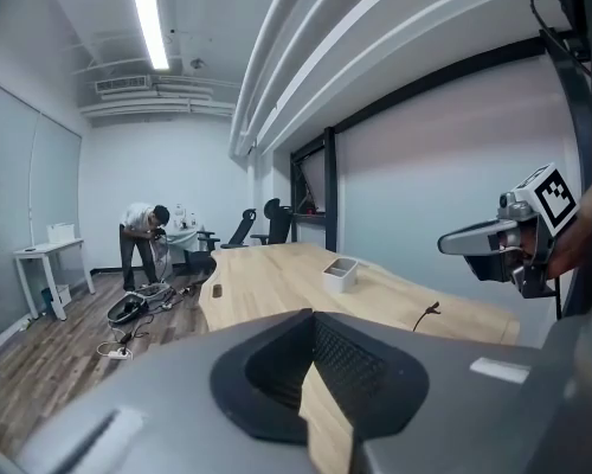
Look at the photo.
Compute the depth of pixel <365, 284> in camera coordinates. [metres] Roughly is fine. 0.65 m
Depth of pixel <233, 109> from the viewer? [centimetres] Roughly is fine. 261 cm
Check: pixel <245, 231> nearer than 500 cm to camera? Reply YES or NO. YES
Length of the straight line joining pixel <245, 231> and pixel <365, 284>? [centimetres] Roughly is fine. 183 cm
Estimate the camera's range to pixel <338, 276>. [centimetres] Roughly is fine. 66 cm
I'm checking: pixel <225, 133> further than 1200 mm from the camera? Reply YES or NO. YES
